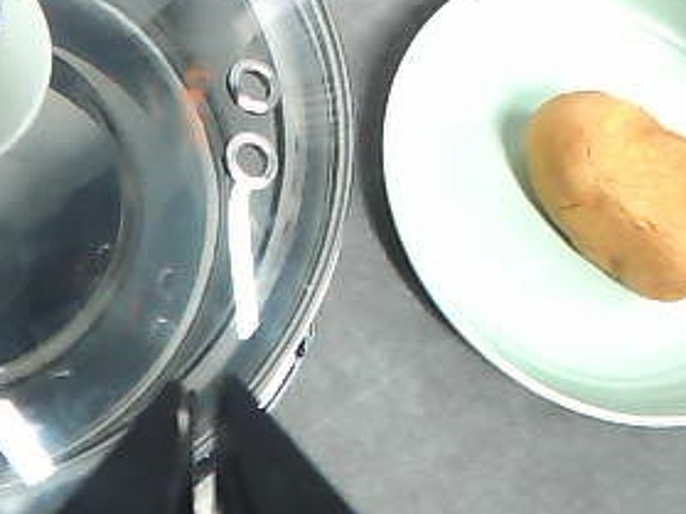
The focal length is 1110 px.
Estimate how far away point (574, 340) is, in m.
0.461
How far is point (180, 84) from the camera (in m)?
0.413
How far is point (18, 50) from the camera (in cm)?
27.9
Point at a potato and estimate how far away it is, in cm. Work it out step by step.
Pixel: (638, 193)
Opposite edges: (585, 254), (670, 133)
Size in the image = √((670 - 585)² + (254 - 133)²) = 148 px
True size ≈ 6.0 cm
Depth = focal length × true size / size in the image = 1110 × 6.0 / 148 = 45.0 cm
